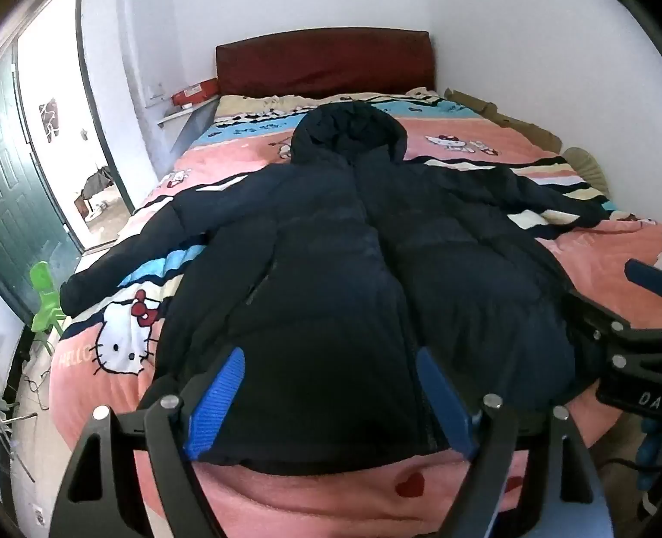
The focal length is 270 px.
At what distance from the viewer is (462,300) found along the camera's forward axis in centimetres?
22.8

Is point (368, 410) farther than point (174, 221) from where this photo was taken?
No

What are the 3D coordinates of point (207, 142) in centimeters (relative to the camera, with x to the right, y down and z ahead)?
(-58.0, -60.3, 105.4)

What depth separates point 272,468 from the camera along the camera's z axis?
16.0 cm

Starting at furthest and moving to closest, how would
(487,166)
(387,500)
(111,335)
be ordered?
(487,166), (111,335), (387,500)

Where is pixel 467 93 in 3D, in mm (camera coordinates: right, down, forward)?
(813, -1058, 1177)

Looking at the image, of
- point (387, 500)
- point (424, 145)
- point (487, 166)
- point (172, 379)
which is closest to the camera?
point (387, 500)

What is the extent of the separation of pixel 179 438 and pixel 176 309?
0.880ft

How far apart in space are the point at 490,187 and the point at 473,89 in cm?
121.7

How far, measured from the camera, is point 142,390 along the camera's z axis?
23.8 cm

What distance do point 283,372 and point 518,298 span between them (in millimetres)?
237

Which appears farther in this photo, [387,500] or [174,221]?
[174,221]

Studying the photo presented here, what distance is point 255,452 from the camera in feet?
0.502

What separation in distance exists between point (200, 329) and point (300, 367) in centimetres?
13.3

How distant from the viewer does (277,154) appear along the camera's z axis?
0.759 metres

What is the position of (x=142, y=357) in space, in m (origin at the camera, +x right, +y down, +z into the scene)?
(-0.237, 0.109, 0.257)

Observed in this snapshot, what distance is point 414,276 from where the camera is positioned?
0.856ft

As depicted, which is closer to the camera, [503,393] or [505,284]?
[503,393]

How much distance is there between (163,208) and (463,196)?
57.6cm

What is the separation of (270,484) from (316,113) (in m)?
0.731

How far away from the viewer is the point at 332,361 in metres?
0.195

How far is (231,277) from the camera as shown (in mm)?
303

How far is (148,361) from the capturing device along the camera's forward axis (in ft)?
0.838
